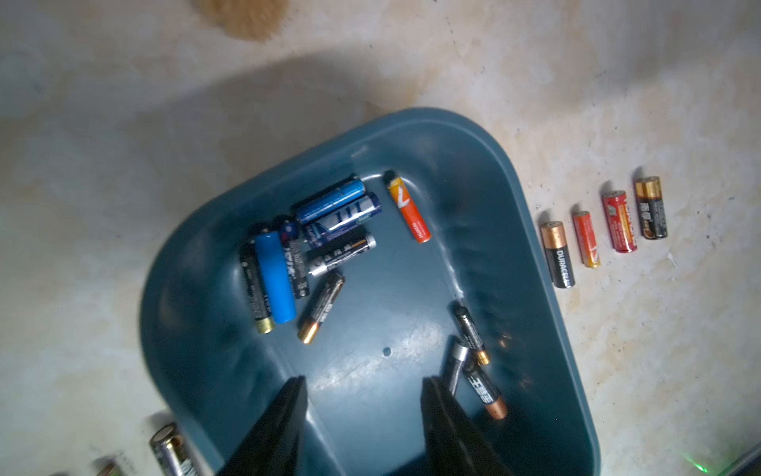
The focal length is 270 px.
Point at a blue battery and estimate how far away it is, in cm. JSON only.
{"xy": [350, 190], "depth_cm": 14.7}
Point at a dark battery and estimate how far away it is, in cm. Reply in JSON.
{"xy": [553, 232], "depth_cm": 20.1}
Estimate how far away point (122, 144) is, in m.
0.138
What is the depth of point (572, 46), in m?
0.199
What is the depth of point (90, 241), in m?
0.139
